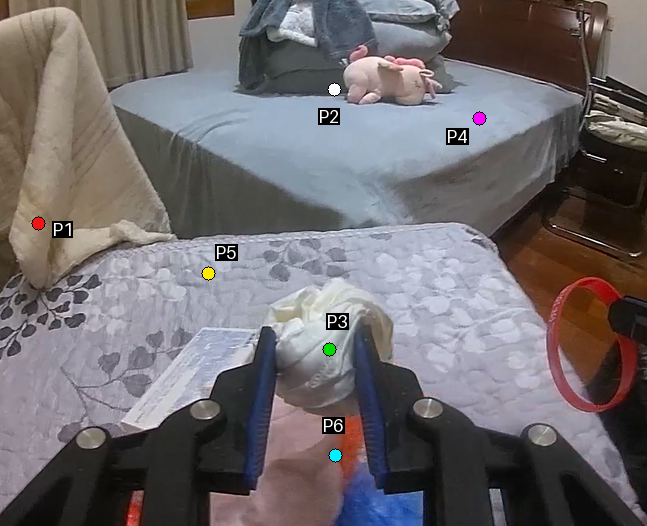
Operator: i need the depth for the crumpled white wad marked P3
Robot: 11.8 cm.
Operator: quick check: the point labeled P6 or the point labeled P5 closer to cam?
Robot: The point labeled P6.
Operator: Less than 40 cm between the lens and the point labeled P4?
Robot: No.
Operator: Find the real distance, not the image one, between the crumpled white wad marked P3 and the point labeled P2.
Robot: 131.4 cm.
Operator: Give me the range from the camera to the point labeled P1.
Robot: 29.6 cm.
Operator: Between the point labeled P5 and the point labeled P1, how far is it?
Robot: 18.6 cm.
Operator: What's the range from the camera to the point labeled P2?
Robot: 126.2 cm.
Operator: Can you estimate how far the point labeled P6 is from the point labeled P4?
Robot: 109.7 cm.
